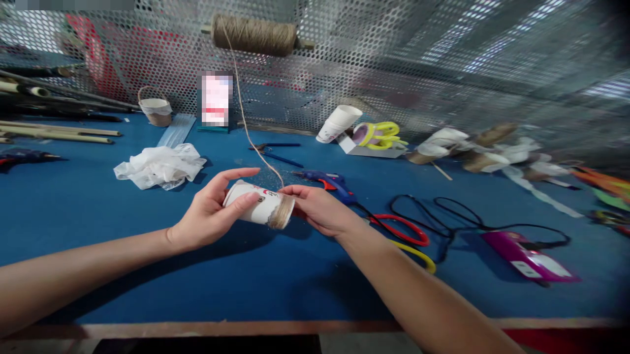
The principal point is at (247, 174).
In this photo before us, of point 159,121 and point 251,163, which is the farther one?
point 159,121

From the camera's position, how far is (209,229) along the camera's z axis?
15.2 cm

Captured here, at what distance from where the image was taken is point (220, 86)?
0.428m

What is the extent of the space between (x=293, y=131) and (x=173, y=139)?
38.1 centimetres

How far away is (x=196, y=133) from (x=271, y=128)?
0.248 meters

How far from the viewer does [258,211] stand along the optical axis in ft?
0.575

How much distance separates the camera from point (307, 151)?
0.462 meters

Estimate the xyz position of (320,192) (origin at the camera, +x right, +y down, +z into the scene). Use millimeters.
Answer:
(102, 33, 219)

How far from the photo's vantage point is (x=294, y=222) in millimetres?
263

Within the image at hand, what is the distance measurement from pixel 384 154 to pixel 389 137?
77 mm

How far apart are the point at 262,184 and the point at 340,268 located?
21.8cm

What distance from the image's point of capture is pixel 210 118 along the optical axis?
422mm

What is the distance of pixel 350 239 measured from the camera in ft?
0.624

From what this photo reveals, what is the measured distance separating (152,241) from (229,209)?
0.088 m

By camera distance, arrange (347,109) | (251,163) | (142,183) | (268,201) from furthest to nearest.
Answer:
(347,109) → (251,163) → (142,183) → (268,201)

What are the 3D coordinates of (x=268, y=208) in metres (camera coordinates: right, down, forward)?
(0.024, 0.050, 0.174)

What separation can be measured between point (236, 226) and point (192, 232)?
0.114 meters

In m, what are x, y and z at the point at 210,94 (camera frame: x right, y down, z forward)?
(-0.099, -0.286, 0.422)

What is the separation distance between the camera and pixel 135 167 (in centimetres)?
29.2

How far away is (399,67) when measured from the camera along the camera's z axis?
37.0 cm

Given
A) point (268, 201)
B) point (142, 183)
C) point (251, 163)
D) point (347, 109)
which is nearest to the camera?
point (268, 201)

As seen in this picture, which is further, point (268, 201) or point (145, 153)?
point (145, 153)
